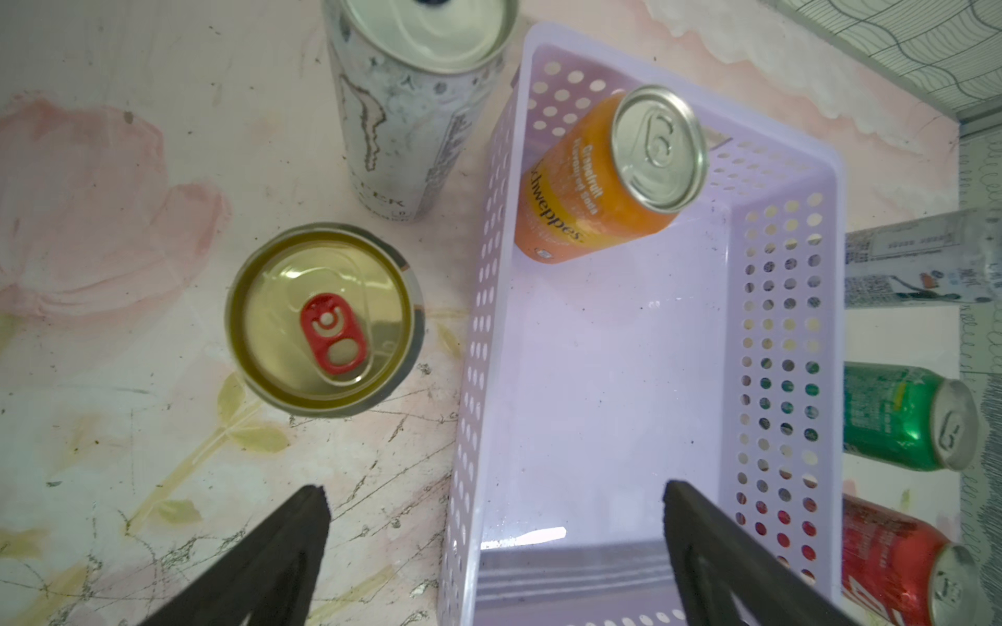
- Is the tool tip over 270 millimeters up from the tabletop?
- no
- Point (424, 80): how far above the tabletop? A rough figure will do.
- 142 millimeters
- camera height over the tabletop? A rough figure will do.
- 238 millimeters
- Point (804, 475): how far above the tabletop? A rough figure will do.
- 65 millimeters
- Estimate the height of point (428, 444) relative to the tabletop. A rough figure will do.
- 0 millimeters
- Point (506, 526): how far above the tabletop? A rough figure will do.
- 0 millimeters
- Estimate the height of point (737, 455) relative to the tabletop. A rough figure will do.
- 18 millimeters
